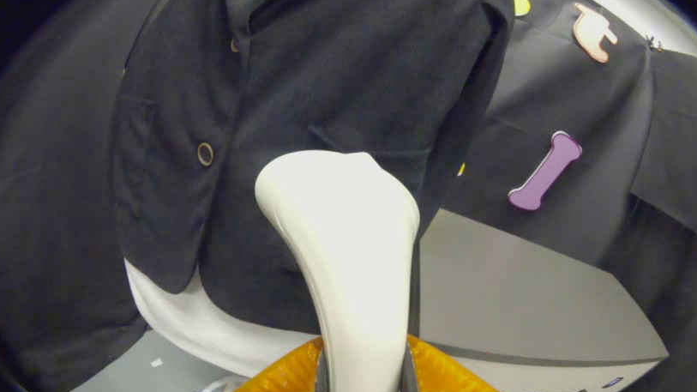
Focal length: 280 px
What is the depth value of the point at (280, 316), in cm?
27.3 cm.

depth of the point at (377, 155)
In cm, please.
20.9 cm.

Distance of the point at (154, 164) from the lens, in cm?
24.4 cm.

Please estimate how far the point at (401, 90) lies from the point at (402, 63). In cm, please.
2.6 cm.

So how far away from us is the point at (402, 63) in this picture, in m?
0.195 m.

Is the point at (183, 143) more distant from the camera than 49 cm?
No.

